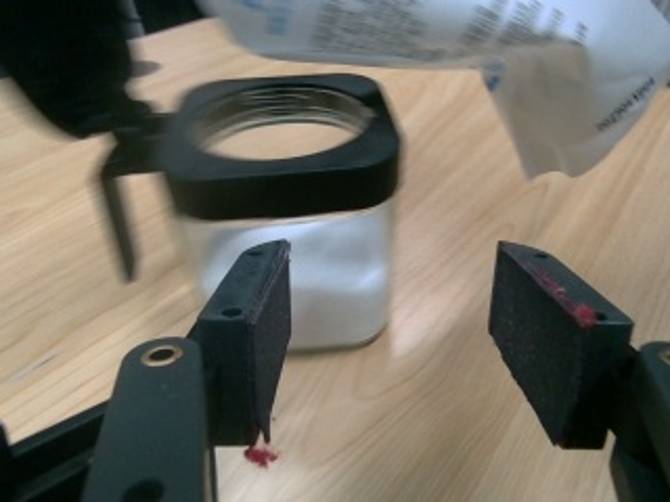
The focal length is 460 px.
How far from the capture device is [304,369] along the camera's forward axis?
172 mm

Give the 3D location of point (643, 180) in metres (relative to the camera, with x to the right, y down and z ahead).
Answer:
(0.179, -0.041, 0.257)

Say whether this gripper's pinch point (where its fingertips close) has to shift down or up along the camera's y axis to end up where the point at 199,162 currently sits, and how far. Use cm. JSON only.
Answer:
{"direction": "up", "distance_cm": 3.2}

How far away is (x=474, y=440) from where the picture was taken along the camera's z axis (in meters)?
0.147

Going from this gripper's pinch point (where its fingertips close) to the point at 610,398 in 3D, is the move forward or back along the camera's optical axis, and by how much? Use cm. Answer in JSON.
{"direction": "back", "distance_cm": 4.4}

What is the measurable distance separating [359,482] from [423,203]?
5.98 inches

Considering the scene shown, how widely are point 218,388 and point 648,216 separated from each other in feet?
0.808

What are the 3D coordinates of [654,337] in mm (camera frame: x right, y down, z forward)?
(126, 34, 174)

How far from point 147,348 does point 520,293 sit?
0.067 meters

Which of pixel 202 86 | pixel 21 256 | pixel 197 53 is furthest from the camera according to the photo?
pixel 197 53

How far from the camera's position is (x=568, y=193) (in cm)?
25.1

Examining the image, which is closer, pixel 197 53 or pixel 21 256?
pixel 21 256

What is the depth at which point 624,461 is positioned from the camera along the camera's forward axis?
6.4 cm

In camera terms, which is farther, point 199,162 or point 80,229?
point 80,229

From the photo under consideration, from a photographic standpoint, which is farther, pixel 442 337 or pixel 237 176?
pixel 442 337

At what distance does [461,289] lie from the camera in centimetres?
19.9

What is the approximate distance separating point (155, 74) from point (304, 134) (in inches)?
12.24

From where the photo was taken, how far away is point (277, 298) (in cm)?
8.8

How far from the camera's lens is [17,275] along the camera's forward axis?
21.9 centimetres

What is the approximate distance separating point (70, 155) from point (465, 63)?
0.907 ft

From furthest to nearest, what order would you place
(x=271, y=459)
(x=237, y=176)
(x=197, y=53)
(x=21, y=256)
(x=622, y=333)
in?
(x=197, y=53) > (x=21, y=256) > (x=271, y=459) > (x=237, y=176) > (x=622, y=333)

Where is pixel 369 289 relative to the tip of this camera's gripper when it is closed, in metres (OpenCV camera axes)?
(-0.001, 0.006, 0.045)

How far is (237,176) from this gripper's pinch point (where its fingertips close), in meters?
0.048

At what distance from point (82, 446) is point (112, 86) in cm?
10.6

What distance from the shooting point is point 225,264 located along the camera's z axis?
15.5 cm

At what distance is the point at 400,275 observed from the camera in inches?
8.17

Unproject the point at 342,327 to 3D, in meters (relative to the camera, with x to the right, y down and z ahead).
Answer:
(0.003, 0.028, 0.166)
